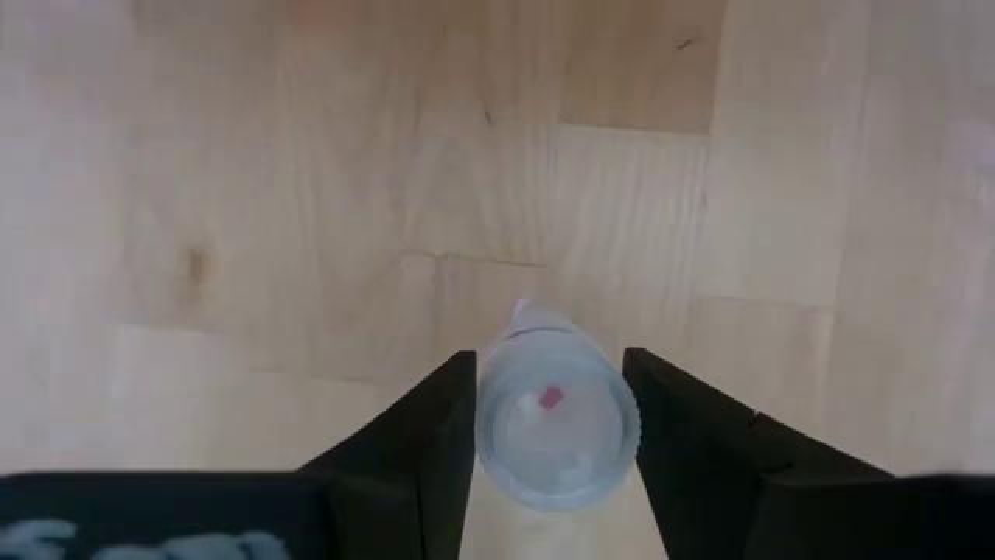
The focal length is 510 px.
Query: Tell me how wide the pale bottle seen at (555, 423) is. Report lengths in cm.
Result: 3.3 cm
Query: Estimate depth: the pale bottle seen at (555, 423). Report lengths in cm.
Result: 9.3 cm
